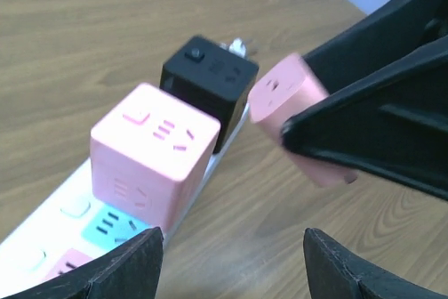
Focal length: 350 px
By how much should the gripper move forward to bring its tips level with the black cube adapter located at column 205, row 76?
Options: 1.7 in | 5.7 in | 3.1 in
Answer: 5.7 in
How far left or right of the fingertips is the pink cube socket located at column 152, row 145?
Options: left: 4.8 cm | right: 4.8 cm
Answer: left: 4.8 cm
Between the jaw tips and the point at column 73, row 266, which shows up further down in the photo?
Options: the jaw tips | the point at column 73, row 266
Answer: the point at column 73, row 266
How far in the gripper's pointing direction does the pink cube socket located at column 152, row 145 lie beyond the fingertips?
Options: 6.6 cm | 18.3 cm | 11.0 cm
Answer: 6.6 cm
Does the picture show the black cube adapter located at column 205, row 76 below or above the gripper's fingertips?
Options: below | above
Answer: above
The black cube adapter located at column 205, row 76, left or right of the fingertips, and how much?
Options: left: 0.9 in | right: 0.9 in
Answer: left: 0.9 in
